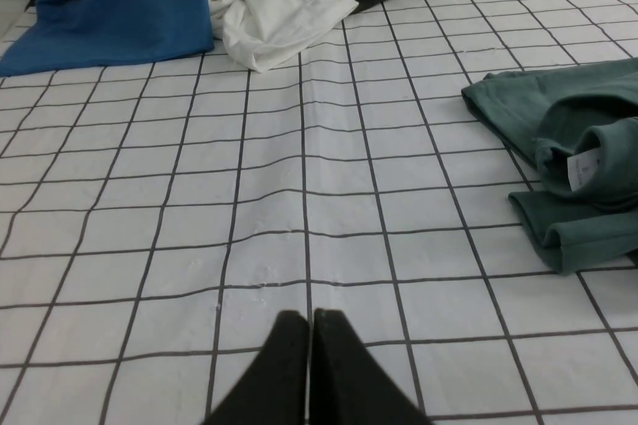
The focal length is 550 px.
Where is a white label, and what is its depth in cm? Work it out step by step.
Position in the image: (583, 169)
Endpoints: (581, 152), (588, 181)
Apparent size = √((588 − 581)² + (181 − 152)²) = 30 px
Physical size ≈ 1.6 cm
Distance = focal length × physical size / apparent size = 550 × 1.6 / 30 = 29.3 cm
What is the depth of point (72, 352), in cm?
28.1
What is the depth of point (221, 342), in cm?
27.7
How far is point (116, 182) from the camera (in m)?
0.394
